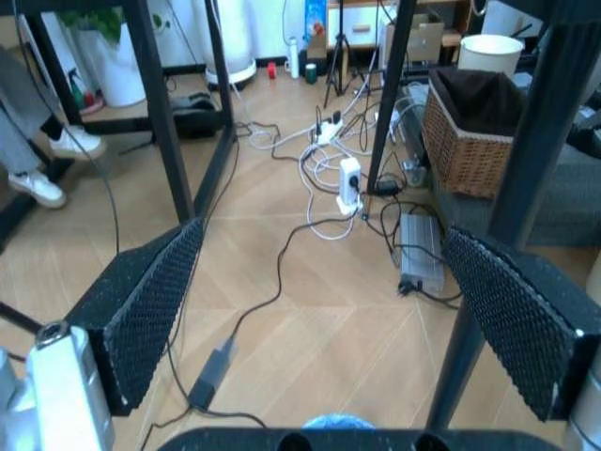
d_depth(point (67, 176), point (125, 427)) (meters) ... 0.86
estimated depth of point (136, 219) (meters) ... 1.39
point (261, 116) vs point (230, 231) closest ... point (230, 231)
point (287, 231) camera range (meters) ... 1.27
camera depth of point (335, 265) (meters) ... 1.13
